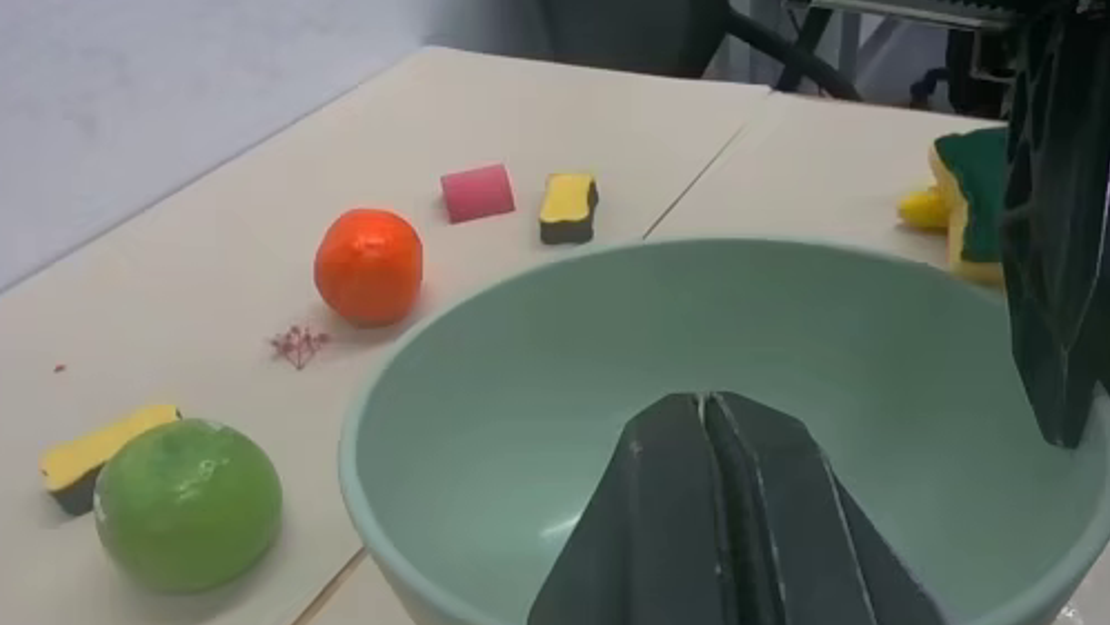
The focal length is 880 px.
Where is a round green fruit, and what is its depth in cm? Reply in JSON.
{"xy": [187, 501], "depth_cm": 33.6}
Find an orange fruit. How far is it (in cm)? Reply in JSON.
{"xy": [370, 265], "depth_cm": 49.1}
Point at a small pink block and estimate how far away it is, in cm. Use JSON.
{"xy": [474, 190], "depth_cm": 63.4}
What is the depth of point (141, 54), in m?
0.65
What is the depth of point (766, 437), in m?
0.08
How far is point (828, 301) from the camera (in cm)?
21.4
